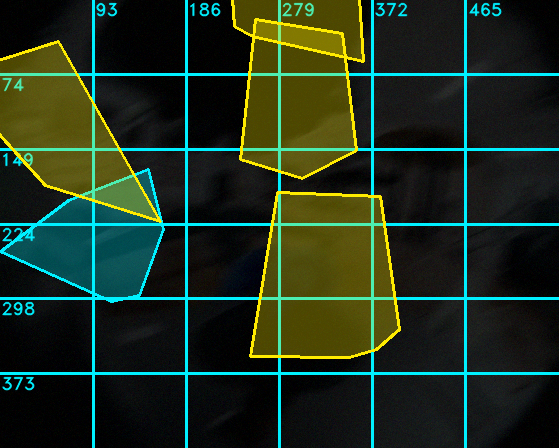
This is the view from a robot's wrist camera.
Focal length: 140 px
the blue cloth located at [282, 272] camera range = 82 millimeters.
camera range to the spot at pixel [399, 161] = 954 millimeters.
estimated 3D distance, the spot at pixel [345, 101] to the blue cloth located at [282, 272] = 344 millimeters.
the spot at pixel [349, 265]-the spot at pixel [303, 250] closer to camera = The spot at pixel [303, 250].
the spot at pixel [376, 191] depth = 2335 millimeters.
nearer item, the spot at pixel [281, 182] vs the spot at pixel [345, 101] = The spot at pixel [345, 101].
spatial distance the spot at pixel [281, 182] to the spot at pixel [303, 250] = 2746 millimeters.
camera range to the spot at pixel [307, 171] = 1970 millimeters.
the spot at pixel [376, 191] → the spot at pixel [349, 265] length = 2678 millimeters.
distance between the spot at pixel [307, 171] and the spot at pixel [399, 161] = 1257 millimeters.
